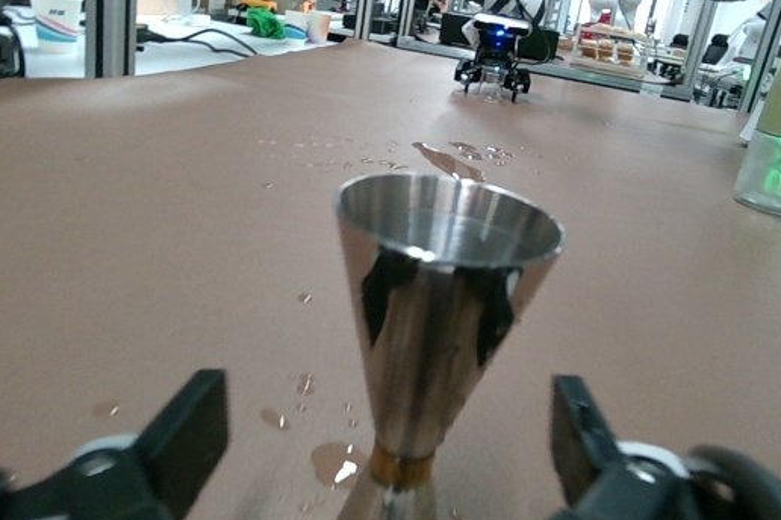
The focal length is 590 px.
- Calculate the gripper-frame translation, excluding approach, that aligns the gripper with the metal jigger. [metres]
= right by 0.009 and up by 0.050
